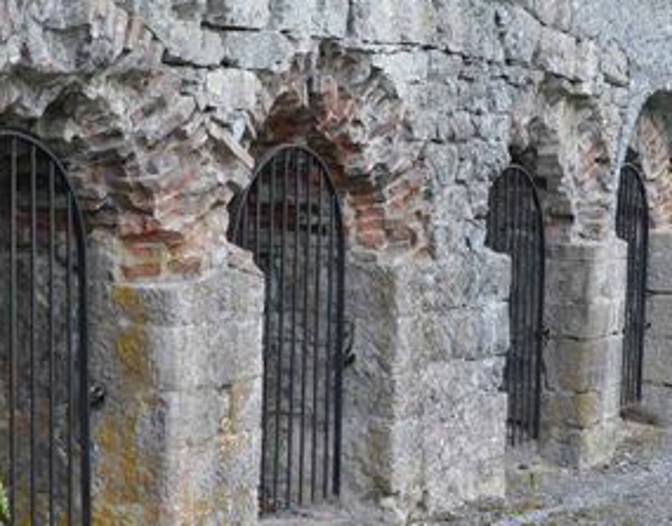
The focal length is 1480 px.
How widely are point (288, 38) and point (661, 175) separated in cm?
530

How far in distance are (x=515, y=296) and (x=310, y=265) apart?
2.41 metres

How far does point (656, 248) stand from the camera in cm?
1128

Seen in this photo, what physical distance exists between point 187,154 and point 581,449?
4.48 metres

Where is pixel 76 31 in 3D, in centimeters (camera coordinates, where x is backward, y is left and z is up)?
(-554, 95, 85)

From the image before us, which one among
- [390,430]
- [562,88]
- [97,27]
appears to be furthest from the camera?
[562,88]

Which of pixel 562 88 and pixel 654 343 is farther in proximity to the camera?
pixel 654 343

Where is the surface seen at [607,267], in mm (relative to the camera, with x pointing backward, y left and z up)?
(-9761, -1798, -31)

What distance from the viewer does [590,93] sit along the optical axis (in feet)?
30.7

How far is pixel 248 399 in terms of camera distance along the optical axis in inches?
256

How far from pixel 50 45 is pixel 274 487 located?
9.51 ft

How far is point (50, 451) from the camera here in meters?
6.32

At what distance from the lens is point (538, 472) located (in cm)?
937

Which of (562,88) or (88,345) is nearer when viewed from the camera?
(88,345)

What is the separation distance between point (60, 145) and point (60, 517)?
1615 millimetres

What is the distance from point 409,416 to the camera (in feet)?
25.3

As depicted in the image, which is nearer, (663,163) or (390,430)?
(390,430)

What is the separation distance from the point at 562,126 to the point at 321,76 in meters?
2.65

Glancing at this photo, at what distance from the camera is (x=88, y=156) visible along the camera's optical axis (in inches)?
236

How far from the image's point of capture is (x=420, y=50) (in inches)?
302

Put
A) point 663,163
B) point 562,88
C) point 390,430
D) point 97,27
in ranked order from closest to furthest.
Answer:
point 97,27
point 390,430
point 562,88
point 663,163

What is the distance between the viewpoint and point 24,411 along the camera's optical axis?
6422 mm

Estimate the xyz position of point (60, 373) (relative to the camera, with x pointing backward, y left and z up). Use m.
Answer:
(-6.31, 1.16, -0.47)
